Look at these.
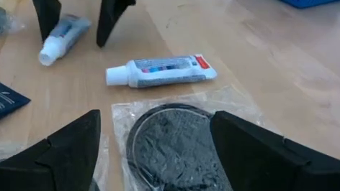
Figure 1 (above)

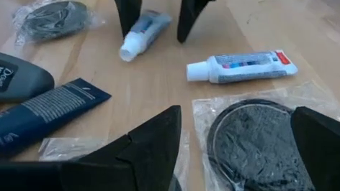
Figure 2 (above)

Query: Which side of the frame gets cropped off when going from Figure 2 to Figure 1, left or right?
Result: Left.
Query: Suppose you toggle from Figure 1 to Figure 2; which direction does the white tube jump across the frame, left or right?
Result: Right.
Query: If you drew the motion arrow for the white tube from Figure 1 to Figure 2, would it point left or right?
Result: Right.
